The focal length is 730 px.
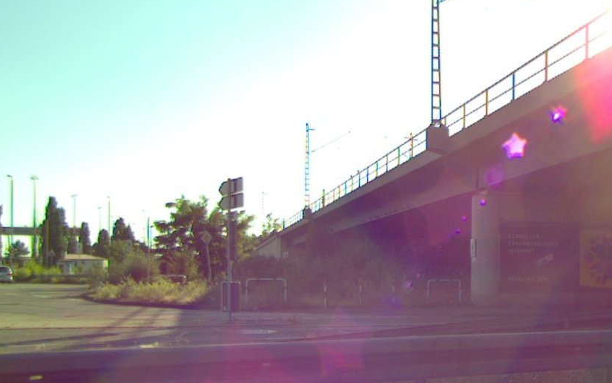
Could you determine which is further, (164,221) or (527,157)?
(164,221)

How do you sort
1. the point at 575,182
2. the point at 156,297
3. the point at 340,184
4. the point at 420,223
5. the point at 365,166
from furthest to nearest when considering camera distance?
the point at 420,223, the point at 340,184, the point at 365,166, the point at 575,182, the point at 156,297

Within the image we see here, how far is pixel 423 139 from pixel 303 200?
42663 millimetres

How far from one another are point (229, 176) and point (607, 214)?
19.7 m

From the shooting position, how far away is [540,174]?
92.7ft

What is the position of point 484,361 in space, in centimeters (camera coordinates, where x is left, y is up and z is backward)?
(-134, -123, -533)

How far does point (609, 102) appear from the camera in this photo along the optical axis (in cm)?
2077

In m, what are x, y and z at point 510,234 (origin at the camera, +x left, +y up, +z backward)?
(-8.58, -1.70, -29.85)

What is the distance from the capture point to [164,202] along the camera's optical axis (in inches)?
2259

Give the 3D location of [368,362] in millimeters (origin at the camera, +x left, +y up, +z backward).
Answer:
(-430, -1132, -4978)

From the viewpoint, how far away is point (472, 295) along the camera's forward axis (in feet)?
97.4

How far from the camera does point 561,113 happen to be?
23.8 meters

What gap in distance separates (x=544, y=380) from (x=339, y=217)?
60266 millimetres

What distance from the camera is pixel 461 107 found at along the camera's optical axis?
28.5 meters

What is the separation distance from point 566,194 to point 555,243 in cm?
220

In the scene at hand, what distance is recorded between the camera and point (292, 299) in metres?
28.3

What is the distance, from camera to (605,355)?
581 centimetres

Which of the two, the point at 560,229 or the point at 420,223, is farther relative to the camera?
the point at 420,223

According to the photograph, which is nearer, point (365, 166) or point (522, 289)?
point (522, 289)

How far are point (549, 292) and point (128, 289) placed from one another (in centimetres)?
1767

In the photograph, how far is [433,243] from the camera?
74683 mm

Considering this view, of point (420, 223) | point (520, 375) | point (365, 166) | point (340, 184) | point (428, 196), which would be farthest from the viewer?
point (420, 223)

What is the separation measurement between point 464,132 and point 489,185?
3783 millimetres
